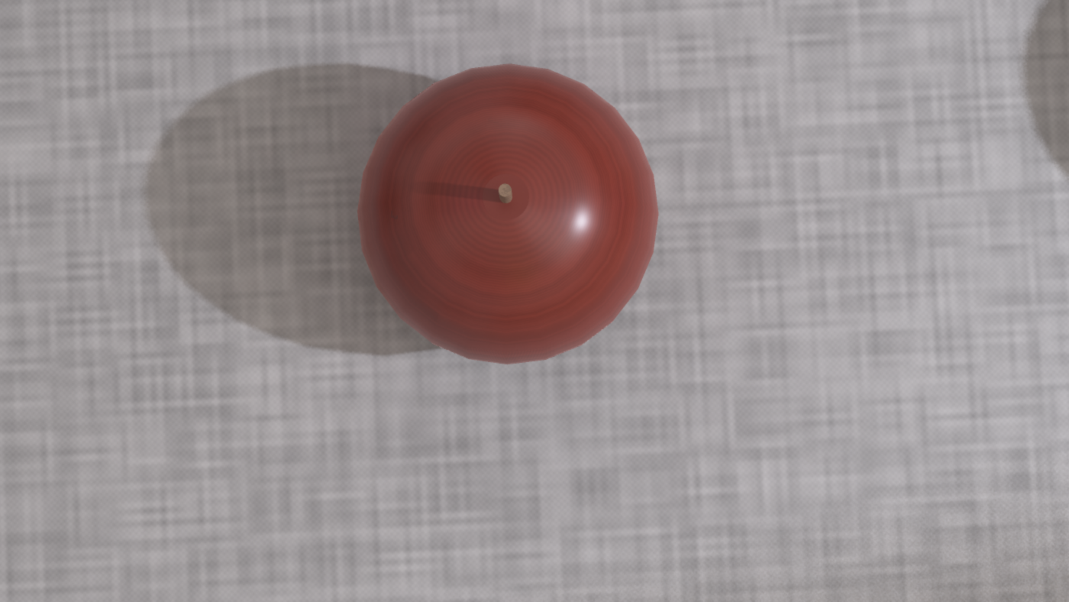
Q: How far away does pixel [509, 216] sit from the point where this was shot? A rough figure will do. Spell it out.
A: Thirty-five centimetres.
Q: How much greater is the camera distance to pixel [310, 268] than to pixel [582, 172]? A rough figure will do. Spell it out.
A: Five centimetres.
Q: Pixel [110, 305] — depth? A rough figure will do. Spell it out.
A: Forty-one centimetres.
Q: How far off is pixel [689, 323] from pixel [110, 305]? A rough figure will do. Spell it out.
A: Thirteen centimetres.
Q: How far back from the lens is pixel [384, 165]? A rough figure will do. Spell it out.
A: Thirty-six centimetres.
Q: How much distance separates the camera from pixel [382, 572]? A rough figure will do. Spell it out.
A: Forty-one centimetres.
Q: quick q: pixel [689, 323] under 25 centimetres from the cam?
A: No.
